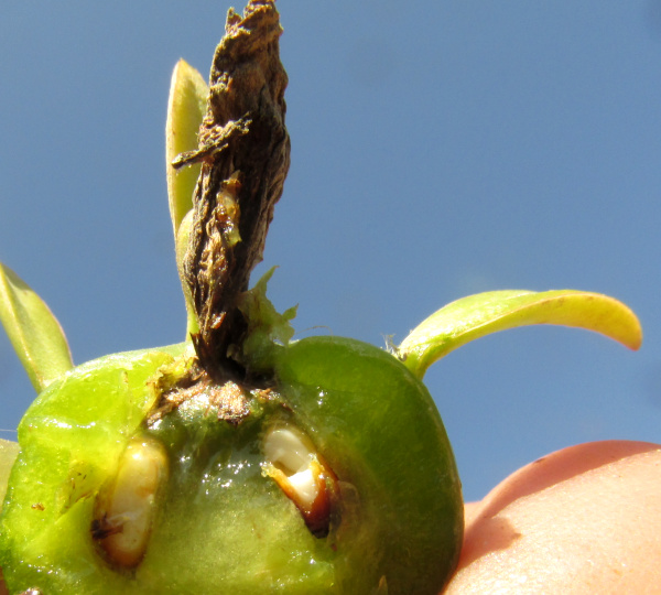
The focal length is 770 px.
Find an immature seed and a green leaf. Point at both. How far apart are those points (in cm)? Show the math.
Immature seed: pixel (130, 504), depth ≈ 2.9 cm
Green leaf: pixel (511, 316), depth ≈ 3.6 cm
Difference across the image ≈ 1.7 cm
Depth difference = 3.6 - 2.9 = 0.7 cm
Distance = √(difference across the image² + depth difference²) = √(1.7² + 0.7²) = 1.8 cm
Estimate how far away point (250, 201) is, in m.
0.03
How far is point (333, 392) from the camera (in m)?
0.03
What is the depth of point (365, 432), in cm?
3.1
